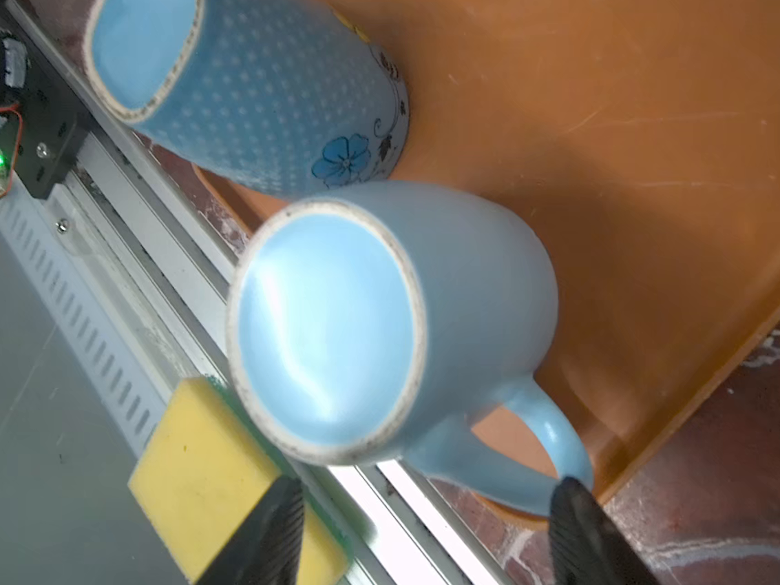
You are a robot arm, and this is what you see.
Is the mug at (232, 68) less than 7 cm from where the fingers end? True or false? False
